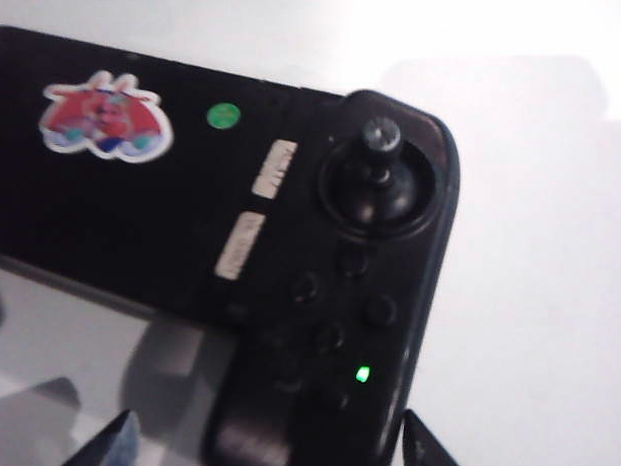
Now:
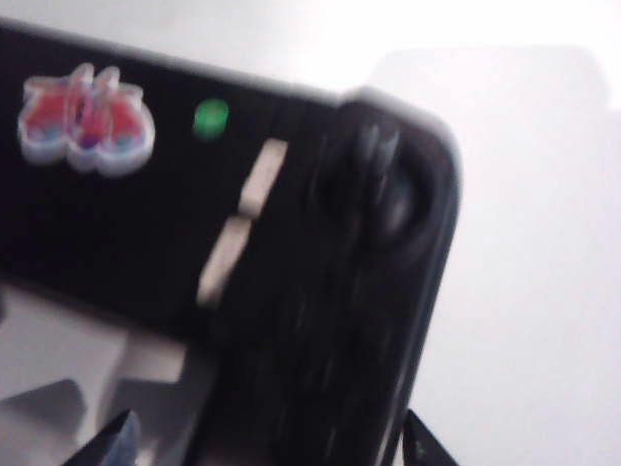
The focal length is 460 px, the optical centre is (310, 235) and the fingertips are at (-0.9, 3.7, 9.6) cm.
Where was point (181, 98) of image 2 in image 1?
[195, 104]
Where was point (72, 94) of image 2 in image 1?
[90, 102]
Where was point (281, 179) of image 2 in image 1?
[290, 177]
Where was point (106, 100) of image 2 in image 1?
[123, 106]
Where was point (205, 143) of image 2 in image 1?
[218, 142]
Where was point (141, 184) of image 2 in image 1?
[158, 177]
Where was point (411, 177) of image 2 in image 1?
[413, 169]
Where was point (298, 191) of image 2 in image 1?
[307, 186]
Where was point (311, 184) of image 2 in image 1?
[319, 180]
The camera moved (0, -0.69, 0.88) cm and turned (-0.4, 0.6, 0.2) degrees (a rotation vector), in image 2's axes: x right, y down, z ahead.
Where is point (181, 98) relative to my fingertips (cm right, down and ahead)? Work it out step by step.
Same point in image 1: (195, 104)
Lens distortion: small
Corrected for the turn = (195, 104) rotated by (0.4, -0.6, -0.2) degrees = (189, 101)
Shift in x = 189 - 181 = 8 px, too small to triangulate
Depth by eye ≈ 13.1 cm
Right of the camera = (x - centre x) * depth / focal length = (181 - 310) * 13.1 / 460 = -3.7 cm
Down from the camera = (y - centre y) * depth / focal length = (98 - 235) * 13.1 / 460 = -3.9 cm
From the fingertips = (right, down, depth) - fingertips = (-3.7, -3.9, 13.1) - (-0.9, 3.7, 9.6) = (-2.8, -7.6, 3.5) cm
Would the fingertips close on that exact spot? no
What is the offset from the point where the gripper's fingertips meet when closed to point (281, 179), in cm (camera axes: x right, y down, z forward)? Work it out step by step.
Same point in image 1: (290, 177)
Lens distortion: small
Corrected for the turn = (290, 177) rotated by (0.4, -0.6, -0.2) degrees = (285, 174)
Shift in y = 174 - 179 = -5 px, too small to triangulate
Depth by eye ≈ 11.5 cm
Right of the camera = (x - centre x) * depth / focal length = (281 - 310) * 11.5 / 460 = -0.7 cm
Down from the camera = (y - centre y) * depth / focal length = (179 - 235) * 11.5 / 460 = -1.4 cm
From the fingertips = (right, down, depth) - fingertips = (-0.7, -1.4, 11.5) - (-0.9, 3.7, 9.6) = (0.2, -5.1, 1.9) cm
Would the fingertips close on that exact spot? no
